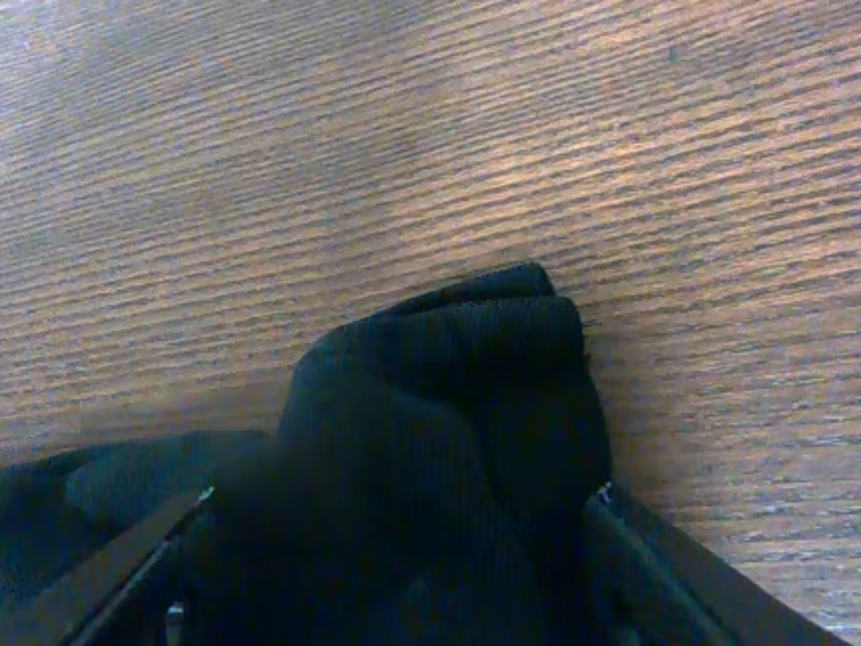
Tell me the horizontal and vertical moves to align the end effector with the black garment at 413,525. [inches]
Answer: 0.1 in right, then 0.3 in down
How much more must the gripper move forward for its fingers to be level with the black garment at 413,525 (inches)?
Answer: 0.3 in
